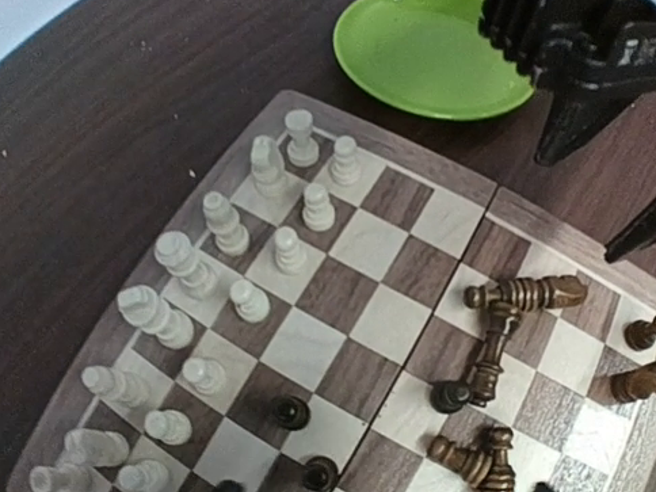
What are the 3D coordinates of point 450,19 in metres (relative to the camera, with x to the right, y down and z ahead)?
(0.093, -0.181, 0.324)

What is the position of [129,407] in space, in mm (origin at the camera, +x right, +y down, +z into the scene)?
(-96, 74, 194)

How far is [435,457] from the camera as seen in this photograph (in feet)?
0.577

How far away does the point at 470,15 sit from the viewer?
32.0 centimetres

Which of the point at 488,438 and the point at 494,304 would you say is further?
the point at 494,304

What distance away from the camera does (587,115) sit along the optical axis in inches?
6.68

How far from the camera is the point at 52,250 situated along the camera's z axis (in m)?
0.264

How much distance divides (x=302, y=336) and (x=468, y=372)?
0.257 feet

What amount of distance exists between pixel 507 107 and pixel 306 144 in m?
0.134

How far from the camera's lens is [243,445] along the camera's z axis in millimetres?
189

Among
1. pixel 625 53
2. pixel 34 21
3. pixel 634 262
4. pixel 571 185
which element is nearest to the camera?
pixel 625 53

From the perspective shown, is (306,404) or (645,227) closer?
(645,227)

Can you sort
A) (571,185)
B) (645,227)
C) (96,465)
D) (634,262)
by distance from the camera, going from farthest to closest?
(571,185) > (634,262) > (96,465) > (645,227)

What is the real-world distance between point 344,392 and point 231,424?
0.054 m

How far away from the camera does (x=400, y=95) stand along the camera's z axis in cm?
28.5

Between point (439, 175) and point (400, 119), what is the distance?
6.8cm

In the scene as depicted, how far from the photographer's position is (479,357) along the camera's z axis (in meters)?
0.198

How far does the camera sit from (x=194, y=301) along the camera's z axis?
0.719 ft

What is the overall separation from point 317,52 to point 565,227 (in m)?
0.215

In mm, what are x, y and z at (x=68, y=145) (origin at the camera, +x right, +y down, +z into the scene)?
(-194, -75, 299)

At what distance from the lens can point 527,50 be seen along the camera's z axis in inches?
3.16

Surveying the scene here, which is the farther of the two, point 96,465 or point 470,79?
point 470,79

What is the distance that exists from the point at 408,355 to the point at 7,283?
26.0cm
